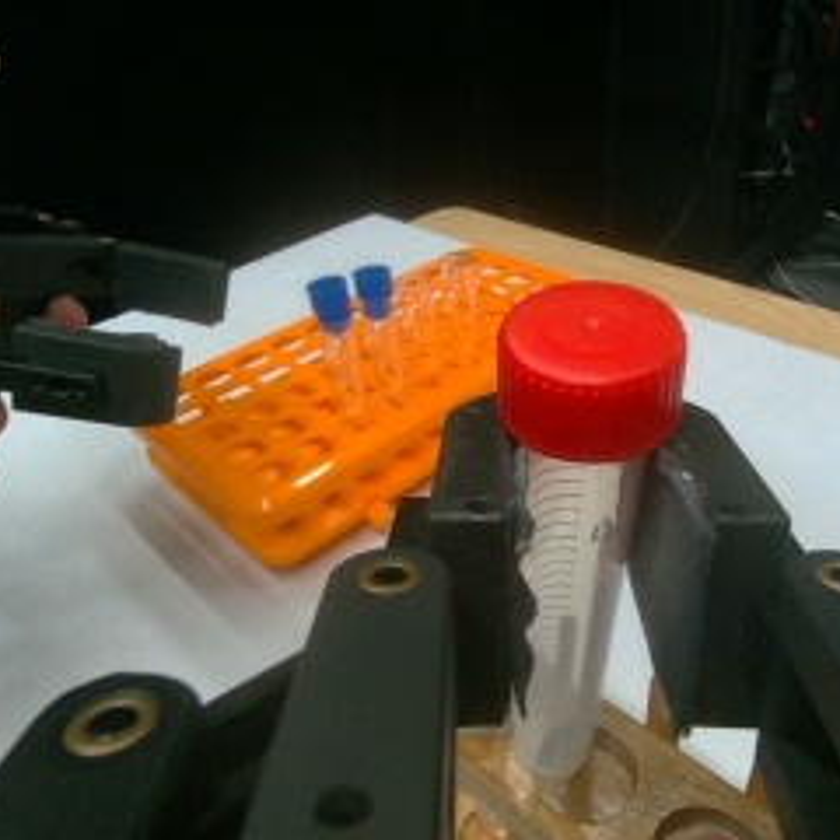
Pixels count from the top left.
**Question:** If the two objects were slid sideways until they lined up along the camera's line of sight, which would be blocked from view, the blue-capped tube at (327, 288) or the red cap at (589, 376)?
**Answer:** the blue-capped tube

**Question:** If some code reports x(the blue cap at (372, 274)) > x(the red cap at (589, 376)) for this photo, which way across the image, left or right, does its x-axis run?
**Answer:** left

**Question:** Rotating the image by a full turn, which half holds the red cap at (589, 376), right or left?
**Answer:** right

